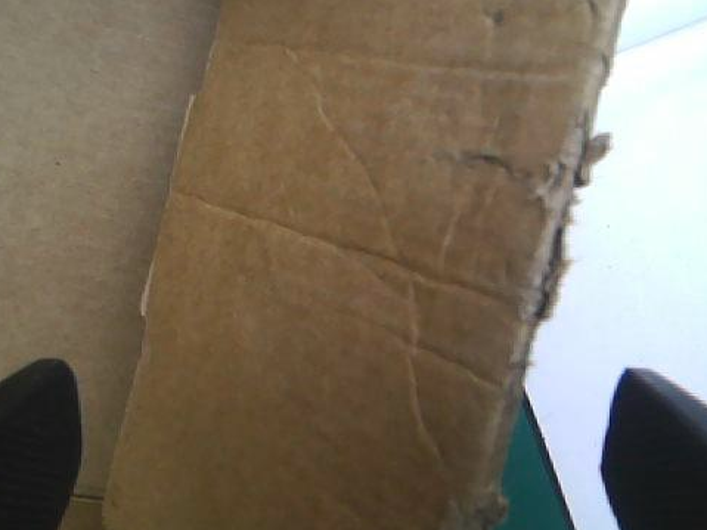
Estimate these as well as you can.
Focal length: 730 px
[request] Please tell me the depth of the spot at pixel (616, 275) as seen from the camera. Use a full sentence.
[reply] The spot at pixel (616, 275) appears at a camera distance of 30.1 cm.
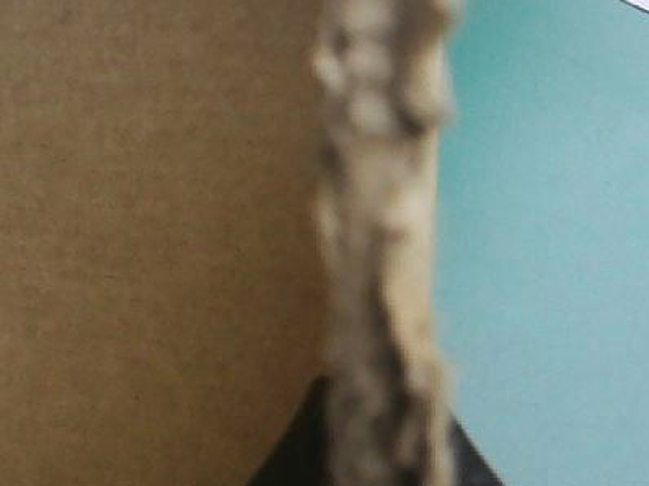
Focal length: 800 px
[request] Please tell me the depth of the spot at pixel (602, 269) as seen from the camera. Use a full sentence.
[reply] The spot at pixel (602, 269) appears at a camera distance of 38.6 cm.
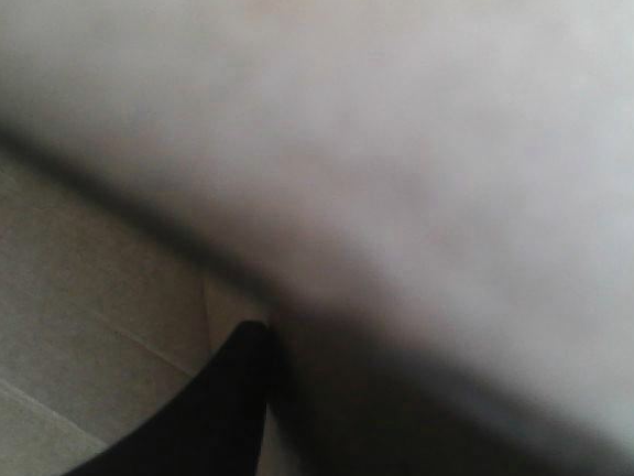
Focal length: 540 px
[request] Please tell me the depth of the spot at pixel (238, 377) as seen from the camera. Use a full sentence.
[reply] The spot at pixel (238, 377) appears at a camera distance of 9.3 cm.
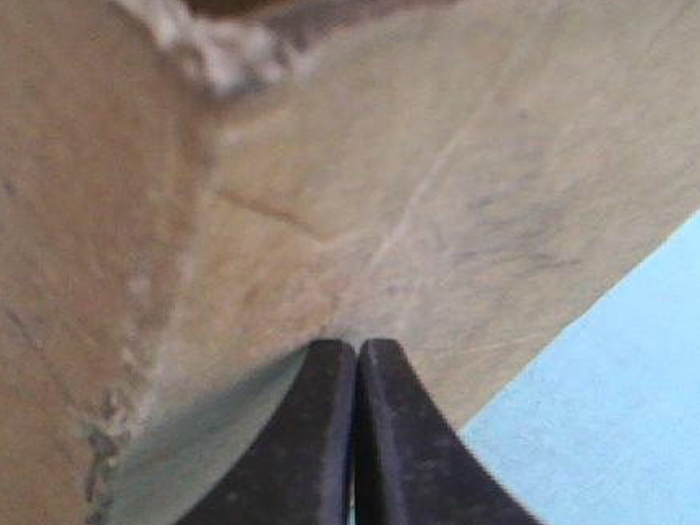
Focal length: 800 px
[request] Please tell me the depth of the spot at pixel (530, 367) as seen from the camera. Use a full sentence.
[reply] The spot at pixel (530, 367) appears at a camera distance of 27.6 cm.
